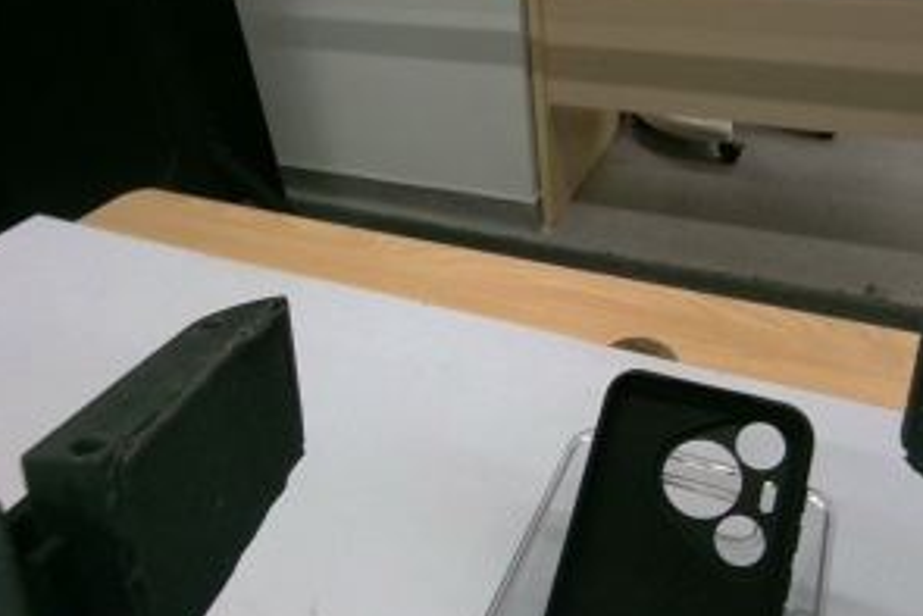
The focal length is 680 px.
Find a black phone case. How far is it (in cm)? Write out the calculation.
Pixel: (652, 598)
Endpoints: (573, 509), (790, 558)
Size in pixels = sqrt((790 - 573)**2 + (558 - 509)**2) = 222 px
Actual size ~ 7.7 cm
Depth = focal length * actual size / size in pixels = 680 * 7.7 / 222 = 23.6 cm
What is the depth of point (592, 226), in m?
1.732
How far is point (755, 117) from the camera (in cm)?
137.1
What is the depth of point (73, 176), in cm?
132.4
